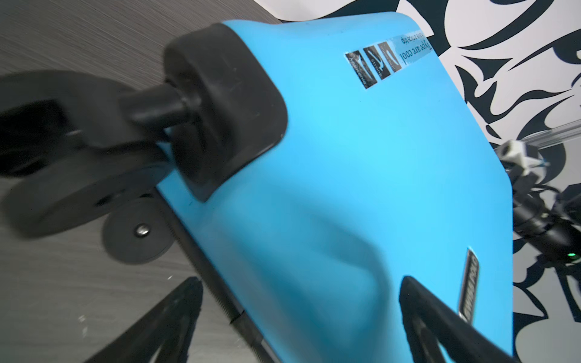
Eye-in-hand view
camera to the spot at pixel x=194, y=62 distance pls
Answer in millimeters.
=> 87 mm.
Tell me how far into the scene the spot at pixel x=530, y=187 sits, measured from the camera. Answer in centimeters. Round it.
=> 32 cm.
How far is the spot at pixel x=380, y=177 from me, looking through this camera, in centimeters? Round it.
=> 13 cm.
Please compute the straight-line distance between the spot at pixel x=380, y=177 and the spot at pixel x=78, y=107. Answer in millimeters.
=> 142 mm.
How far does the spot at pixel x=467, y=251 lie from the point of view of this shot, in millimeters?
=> 160 mm.
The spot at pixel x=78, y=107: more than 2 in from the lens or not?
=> Yes.
